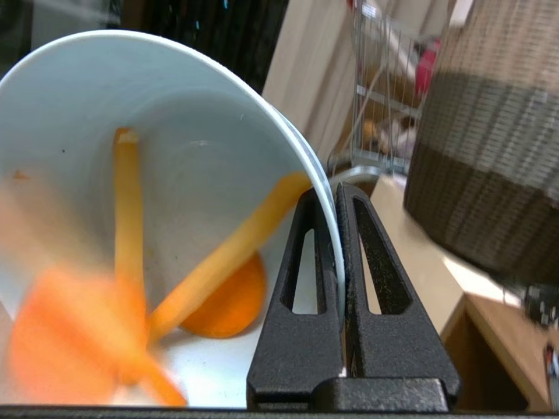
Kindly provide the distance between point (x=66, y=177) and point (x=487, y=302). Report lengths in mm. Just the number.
521
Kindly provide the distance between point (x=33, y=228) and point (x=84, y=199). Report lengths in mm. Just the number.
22
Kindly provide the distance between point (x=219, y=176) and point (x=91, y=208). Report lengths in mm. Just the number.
57
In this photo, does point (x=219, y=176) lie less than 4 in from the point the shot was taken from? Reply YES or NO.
NO.
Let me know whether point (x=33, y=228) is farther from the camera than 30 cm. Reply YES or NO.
NO.
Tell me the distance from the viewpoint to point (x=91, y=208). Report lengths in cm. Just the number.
16.7
